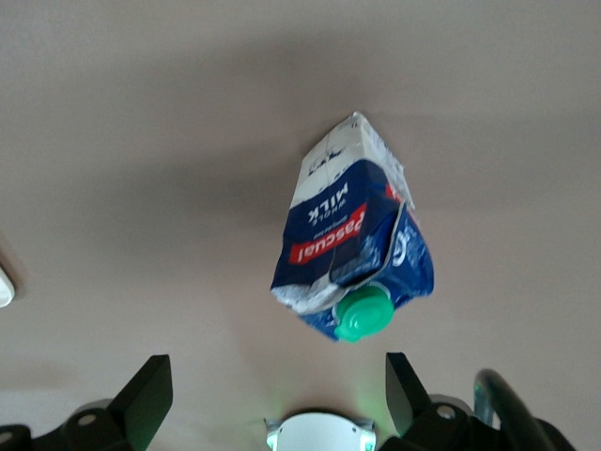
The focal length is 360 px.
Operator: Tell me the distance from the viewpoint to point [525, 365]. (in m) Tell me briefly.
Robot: 0.498 meters from the camera.
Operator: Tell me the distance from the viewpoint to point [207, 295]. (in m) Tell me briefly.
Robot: 0.476 meters from the camera.
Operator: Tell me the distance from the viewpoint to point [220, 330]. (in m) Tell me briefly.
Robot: 0.511 meters from the camera.
